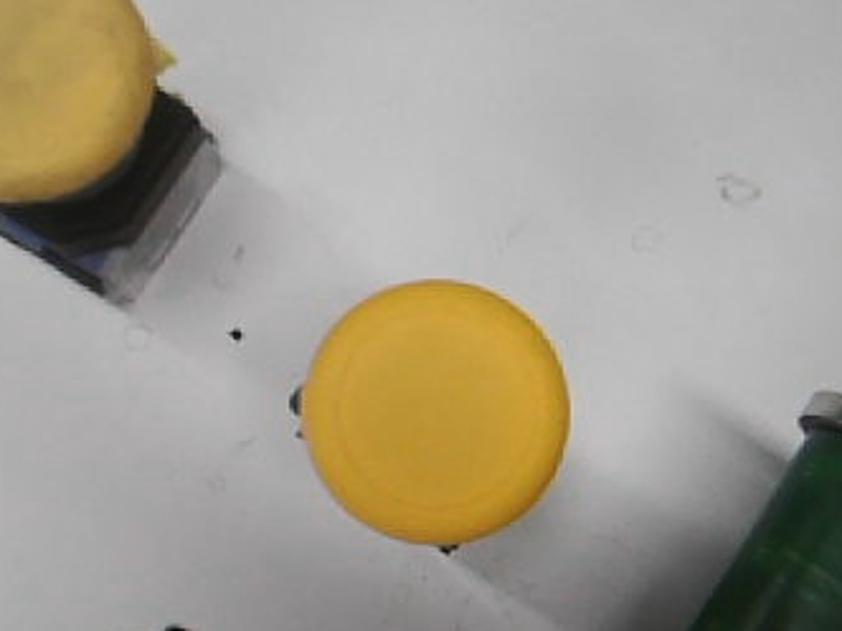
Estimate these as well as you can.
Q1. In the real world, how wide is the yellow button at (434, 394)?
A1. That'd be about 38 mm.

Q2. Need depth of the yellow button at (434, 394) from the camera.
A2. 176 mm or so.

